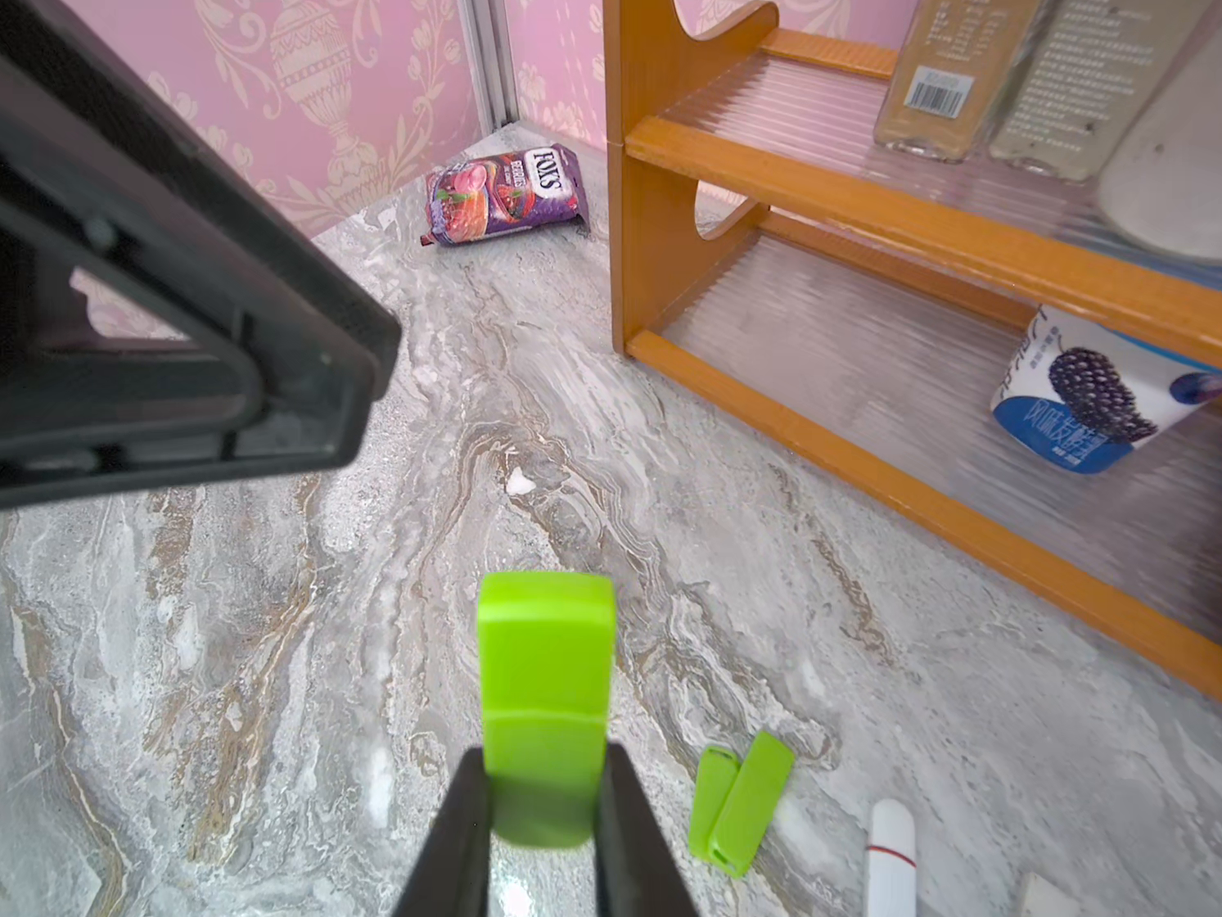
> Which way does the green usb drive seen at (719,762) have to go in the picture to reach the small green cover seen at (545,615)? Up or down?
up
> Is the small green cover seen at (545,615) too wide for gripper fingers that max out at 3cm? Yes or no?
no
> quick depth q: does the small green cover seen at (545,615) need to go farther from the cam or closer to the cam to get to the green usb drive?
farther
